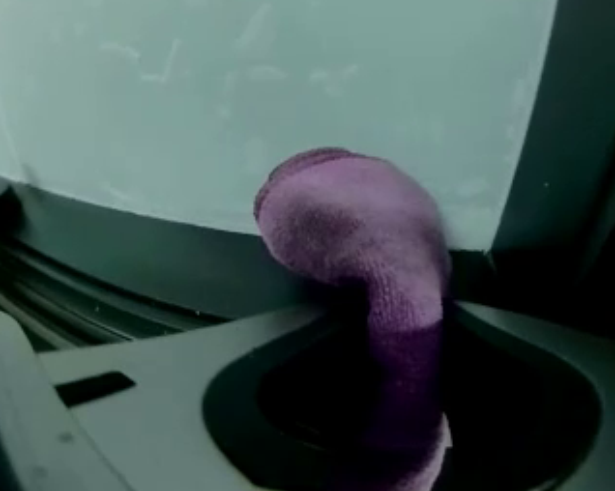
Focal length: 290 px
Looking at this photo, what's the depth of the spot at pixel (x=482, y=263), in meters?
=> 0.142 m
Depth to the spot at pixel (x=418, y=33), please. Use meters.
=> 0.082 m
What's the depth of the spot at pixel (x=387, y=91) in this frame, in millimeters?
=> 103 mm
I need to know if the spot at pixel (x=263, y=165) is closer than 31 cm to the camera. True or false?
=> True
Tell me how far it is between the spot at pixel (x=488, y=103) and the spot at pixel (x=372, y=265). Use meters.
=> 0.081 m
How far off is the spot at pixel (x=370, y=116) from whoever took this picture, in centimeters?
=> 11.4 cm
